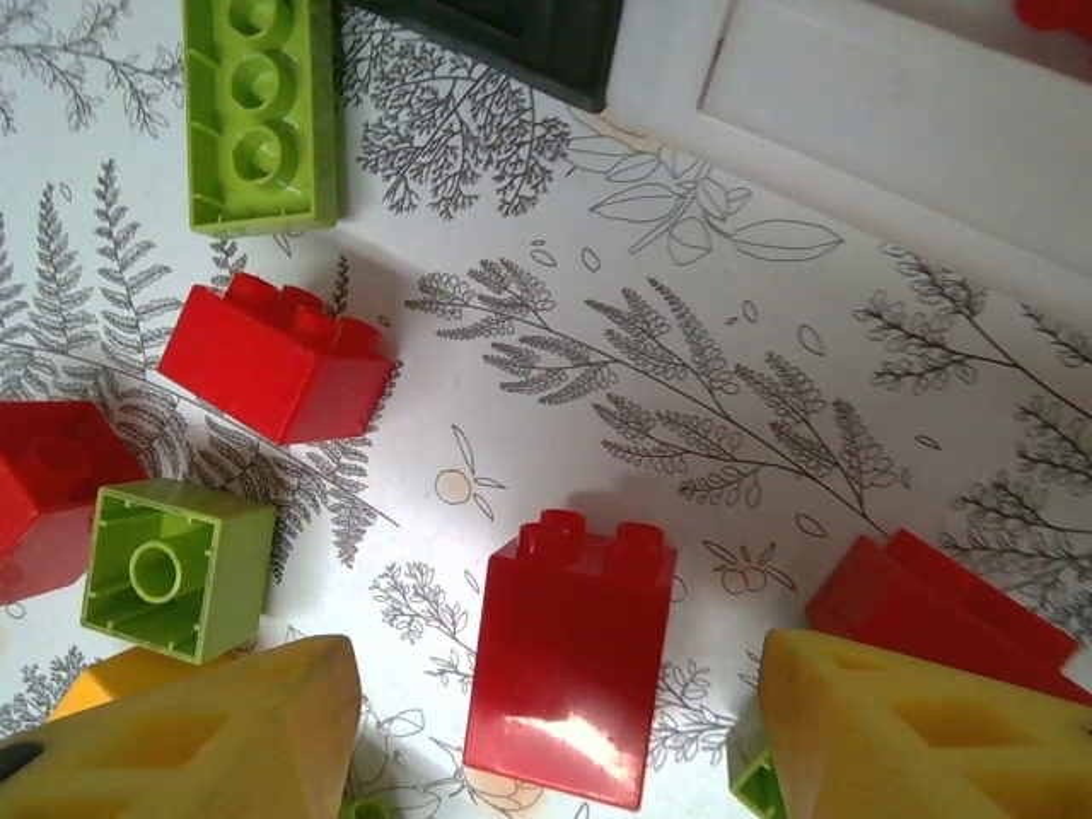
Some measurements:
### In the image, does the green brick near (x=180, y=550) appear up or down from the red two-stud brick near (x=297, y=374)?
down

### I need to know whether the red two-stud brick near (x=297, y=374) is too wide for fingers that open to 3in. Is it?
nope

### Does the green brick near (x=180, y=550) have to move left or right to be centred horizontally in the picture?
right

